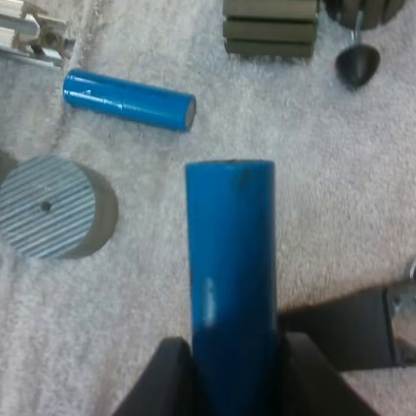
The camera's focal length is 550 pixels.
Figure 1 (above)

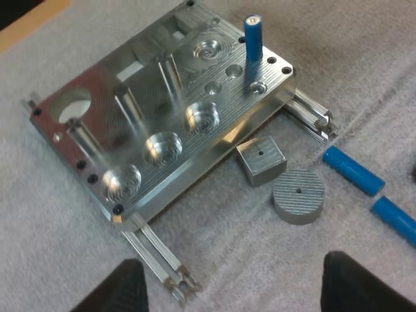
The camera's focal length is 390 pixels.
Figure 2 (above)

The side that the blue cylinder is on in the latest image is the right.
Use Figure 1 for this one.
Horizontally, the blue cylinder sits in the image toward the left.
